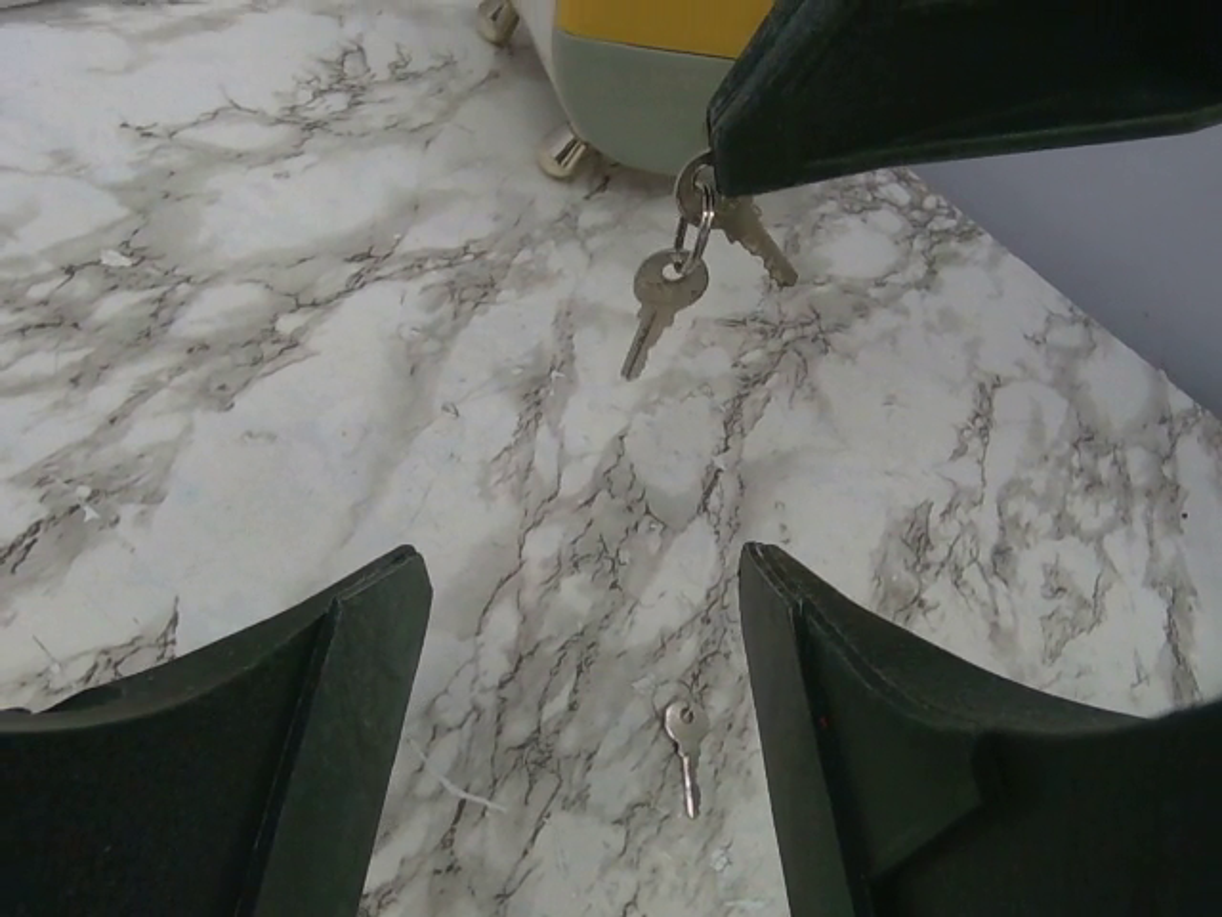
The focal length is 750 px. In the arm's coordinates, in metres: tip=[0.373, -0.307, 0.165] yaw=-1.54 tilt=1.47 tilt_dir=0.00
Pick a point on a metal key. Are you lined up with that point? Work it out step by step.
Metal key: at (736, 214)
Going straight down, the gripper lands at: (457, 742)
Gap right in the picture ≈ 0.013 m
Gap up in the picture ≈ 0.049 m
Picture right, in the arm's axes = (cos(yaw), sin(yaw)) = (cos(-1.54), sin(-1.54)) = (0.031, -1.000)
Picture up, in the arm's axes = (-sin(yaw), cos(yaw)) = (1.000, 0.031)
Move = gap right * picture right + gap up * picture up = 0.013 * (0.031, -1.000) + 0.049 * (1.000, 0.031) = (0.049, -0.011) m
New position = tip + move = (0.373, -0.307) + (0.049, -0.011) = (0.422, -0.318) m
Distance to move = sqrt(0.049^2 + (-0.011)^2) = 0.050 m
Lined up (within 0.02 m)? 0.050 >= 0.02, so no
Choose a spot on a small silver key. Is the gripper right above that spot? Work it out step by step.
Small silver key: at (684, 721)
Going straight down, the gripper lands at: (457, 742)
Gap right in the picture ≈ 0.088 m
Gap up in the picture ≈ 0.015 m
Picture right, in the arm's axes = (cos(yaw), sin(yaw)) = (cos(-1.54), sin(-1.54)) = (0.031, -1.000)
Picture up, in the arm's axes = (-sin(yaw), cos(yaw)) = (1.000, 0.031)
Move = gap right * picture right + gap up * picture up = 0.088 * (0.031, -1.000) + 0.015 * (1.000, 0.031) = (0.018, -0.088) m
New position = tip + move = (0.373, -0.307) + (0.018, -0.088) = (0.391, -0.395) m
Distance to move = sqrt(0.018^2 + (-0.088)^2) = 0.090 m
Lined up (within 0.02 m)? 0.090 >= 0.02, so no
